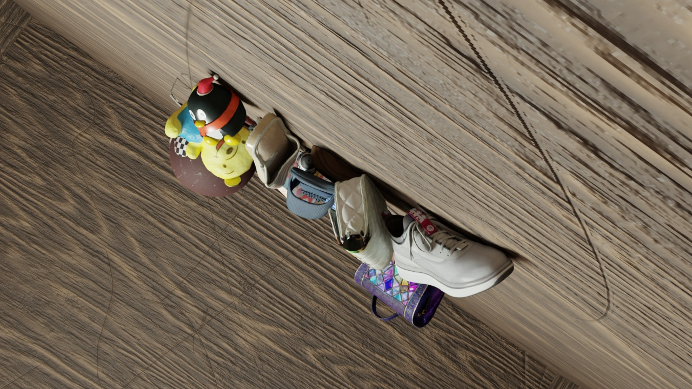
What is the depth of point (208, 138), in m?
1.093
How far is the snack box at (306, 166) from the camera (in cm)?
112.3
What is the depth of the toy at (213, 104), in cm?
90.8
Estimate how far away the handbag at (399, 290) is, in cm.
130.6
